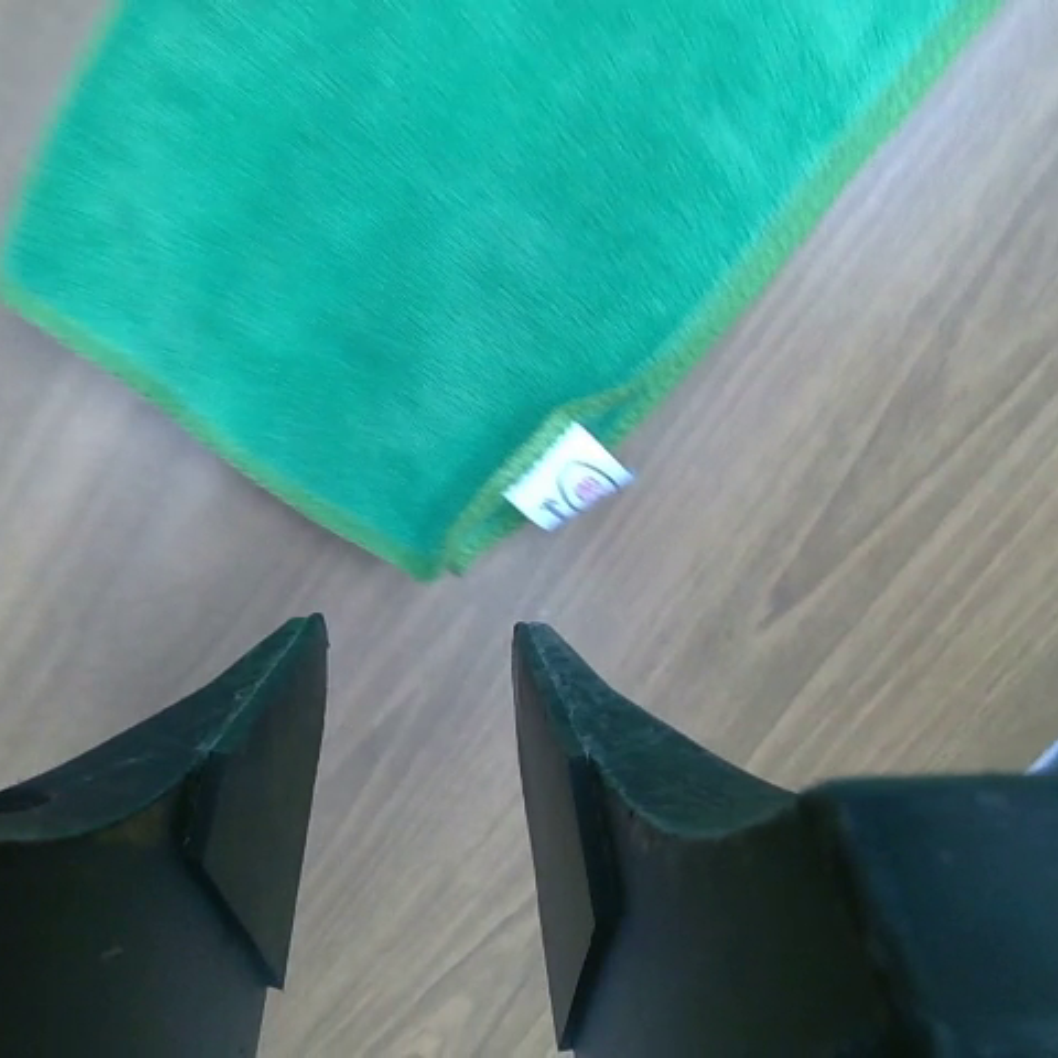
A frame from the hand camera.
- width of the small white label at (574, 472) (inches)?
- 1.0 inches
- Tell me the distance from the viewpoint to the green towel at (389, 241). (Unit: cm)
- 20.2 centimetres
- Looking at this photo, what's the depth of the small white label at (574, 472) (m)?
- 0.204 metres
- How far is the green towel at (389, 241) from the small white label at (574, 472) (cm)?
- 7.0 centimetres
